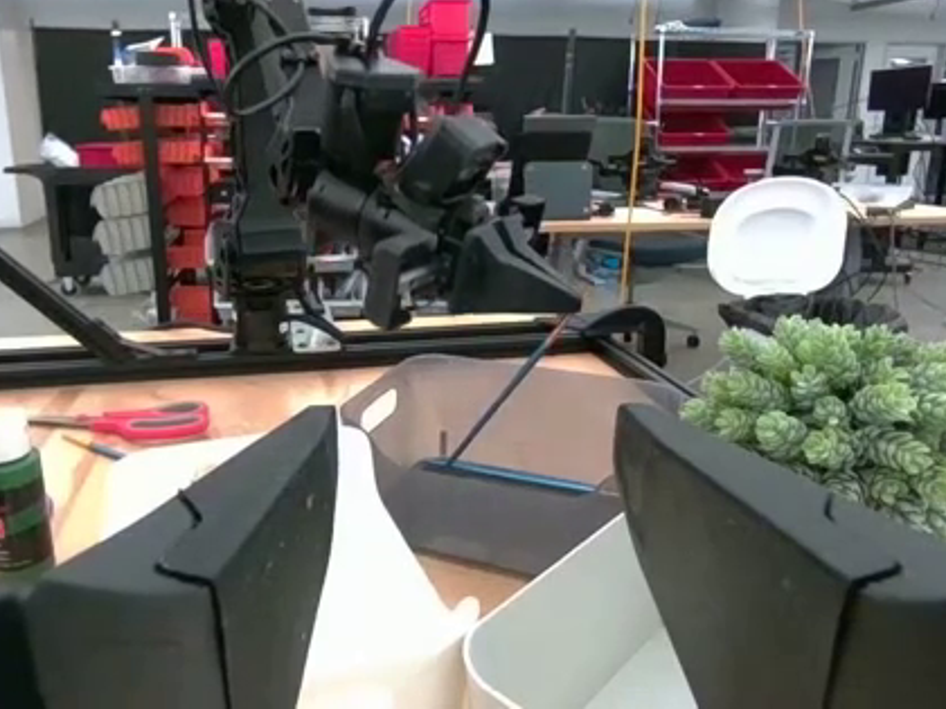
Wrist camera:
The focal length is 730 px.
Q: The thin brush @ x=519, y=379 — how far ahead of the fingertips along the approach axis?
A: 14.4 in from the fingertips.
